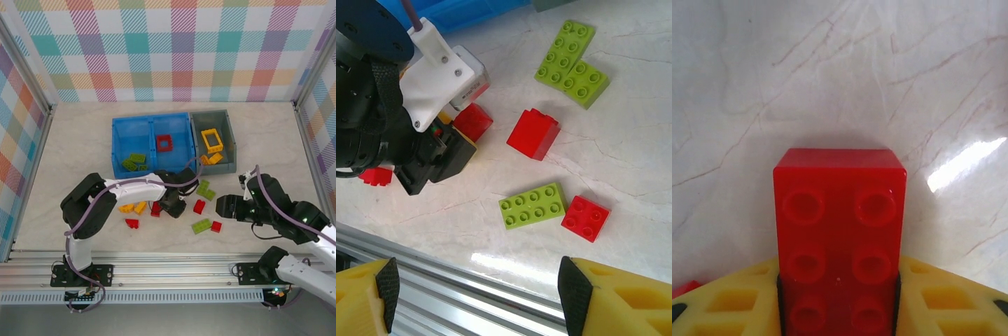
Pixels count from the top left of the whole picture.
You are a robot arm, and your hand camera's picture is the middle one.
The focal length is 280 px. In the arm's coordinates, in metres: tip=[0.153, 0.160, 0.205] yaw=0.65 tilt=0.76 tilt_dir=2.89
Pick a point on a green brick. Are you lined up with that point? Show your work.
Green brick: pixel (533, 205)
Spot straight below the gripper: (579, 227)
Error right in the picture ≈ -0.043 m
Error up in the picture ≈ 0.020 m
Picture right, in the arm's axes = (cos(yaw), sin(yaw)) = (cos(0.65), sin(0.65)) = (0.796, 0.605)
Picture up, in the arm's axes = (-sin(yaw), cos(yaw)) = (-0.605, 0.796)
Move = error right × picture right + error up × picture up = -0.043 × (0.796, 0.605) + 0.020 × (-0.605, 0.796) = (-0.046, -0.010) m
Goal = tip + move = (0.153, 0.160) + (-0.046, -0.010) = (0.107, 0.150) m
Length of the move = √((-0.046)² + (-0.010)²) = 0.047 m
Lined up (within 0.02 m)? 0.047 ≥ 0.02, so no
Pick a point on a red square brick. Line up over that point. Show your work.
Red square brick: pixel (586, 217)
Spot straight below the gripper: (579, 227)
Error right in the picture ≈ 0.007 m
Error up in the picture ≈ 0.009 m
Picture right, in the arm's axes = (cos(yaw), sin(yaw)) = (cos(0.65), sin(0.65)) = (0.796, 0.605)
Picture up, in the arm's axes = (-sin(yaw), cos(yaw)) = (-0.605, 0.796)
Move = error right × picture right + error up × picture up = 0.007 × (0.796, 0.605) + 0.009 × (-0.605, 0.796) = (0.000, 0.011) m
Goal = tip + move = (0.153, 0.160) + (0.000, 0.011) = (0.153, 0.171) m
Length of the move = √(0.000² + 0.011²) = 0.011 m
Lined up to begin with (within 0.02 m)? 0.011 < 0.02, so yes
